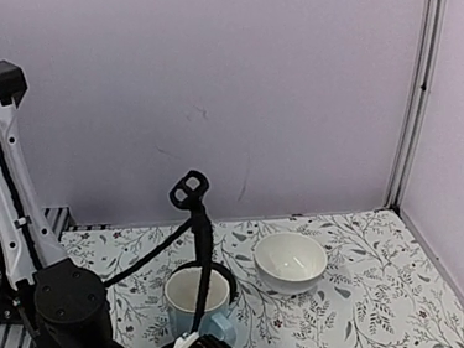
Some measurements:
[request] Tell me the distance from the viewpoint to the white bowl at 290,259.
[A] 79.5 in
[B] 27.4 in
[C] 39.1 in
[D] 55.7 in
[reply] B
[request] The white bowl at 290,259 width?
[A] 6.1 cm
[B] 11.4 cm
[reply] B
